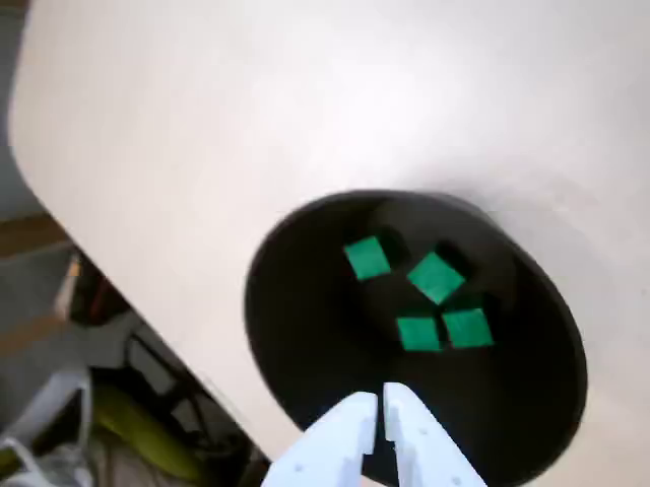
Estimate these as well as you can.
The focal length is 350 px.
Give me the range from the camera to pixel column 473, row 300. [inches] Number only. 8.3
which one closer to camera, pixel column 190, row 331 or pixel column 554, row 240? pixel column 554, row 240
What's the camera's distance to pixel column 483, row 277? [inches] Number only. 8.3
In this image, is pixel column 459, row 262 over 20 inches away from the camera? No
